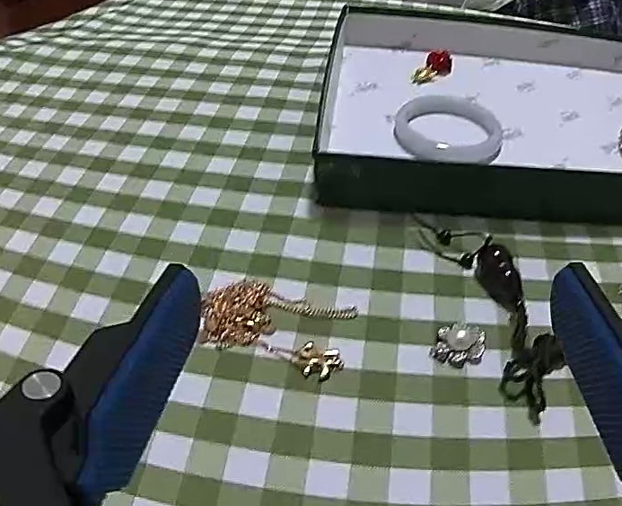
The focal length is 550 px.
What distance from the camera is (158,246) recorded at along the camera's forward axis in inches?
10.73

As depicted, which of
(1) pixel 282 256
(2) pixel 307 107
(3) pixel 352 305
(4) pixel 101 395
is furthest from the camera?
(2) pixel 307 107

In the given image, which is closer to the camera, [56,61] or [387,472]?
[387,472]

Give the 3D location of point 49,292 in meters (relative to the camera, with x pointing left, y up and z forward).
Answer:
(0.125, -0.024, 0.247)

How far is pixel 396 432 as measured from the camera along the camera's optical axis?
20.5 cm

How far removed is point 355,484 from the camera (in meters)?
0.190

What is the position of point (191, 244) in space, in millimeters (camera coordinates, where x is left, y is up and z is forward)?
(60, 3, 275)

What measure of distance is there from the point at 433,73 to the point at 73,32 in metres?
0.338

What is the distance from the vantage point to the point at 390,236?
0.280 metres

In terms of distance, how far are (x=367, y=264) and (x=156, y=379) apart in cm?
18.0

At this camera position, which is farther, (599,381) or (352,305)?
(352,305)

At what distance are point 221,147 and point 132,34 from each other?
0.221 metres

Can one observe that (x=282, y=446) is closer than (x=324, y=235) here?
Yes

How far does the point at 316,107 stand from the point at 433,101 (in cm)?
8.0

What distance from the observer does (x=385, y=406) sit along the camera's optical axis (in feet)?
0.699

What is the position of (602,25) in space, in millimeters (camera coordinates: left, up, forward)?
(-418, 313, 665)

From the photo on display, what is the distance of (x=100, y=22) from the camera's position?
48.7 cm

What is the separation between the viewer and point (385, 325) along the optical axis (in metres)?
0.241

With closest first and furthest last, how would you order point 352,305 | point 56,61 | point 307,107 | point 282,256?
point 352,305 < point 282,256 < point 307,107 < point 56,61

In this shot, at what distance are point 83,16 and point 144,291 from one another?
439mm

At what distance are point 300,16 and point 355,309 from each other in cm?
38.4

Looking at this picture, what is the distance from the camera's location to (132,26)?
0.494 meters

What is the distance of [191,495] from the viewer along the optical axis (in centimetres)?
18.4
